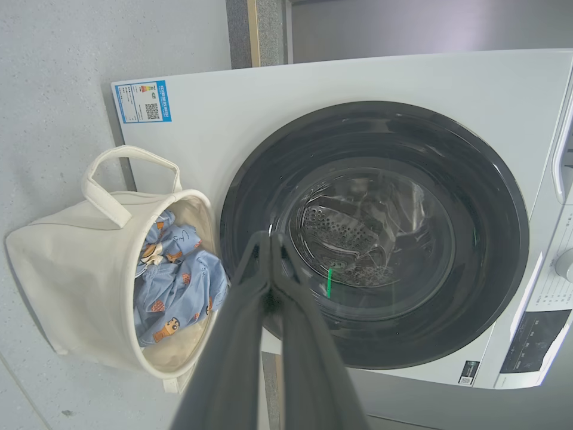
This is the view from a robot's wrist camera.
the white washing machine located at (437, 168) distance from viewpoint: 16.7 inches
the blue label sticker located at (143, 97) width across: 2.5 inches
